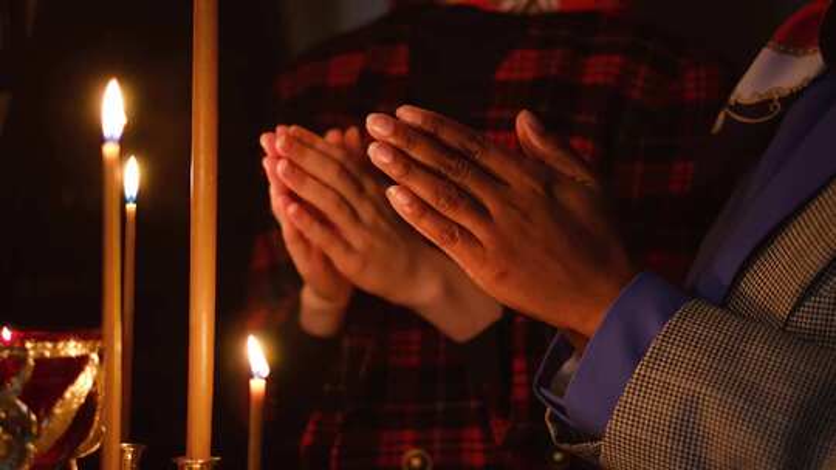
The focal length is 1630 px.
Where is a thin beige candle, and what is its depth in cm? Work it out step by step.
Pixel: (129, 289)
Endpoints: (126, 441), (132, 156)
Size in pixels = √((132 - 126)² + (441 - 156)²) = 285 px
Actual size ≈ 18.0 cm
Depth = focal length · actual size / size in pixels = 1630 · 18.0 / 285 = 102.9 cm
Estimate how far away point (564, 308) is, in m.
1.166
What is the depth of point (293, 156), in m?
1.360
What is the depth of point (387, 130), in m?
1.125
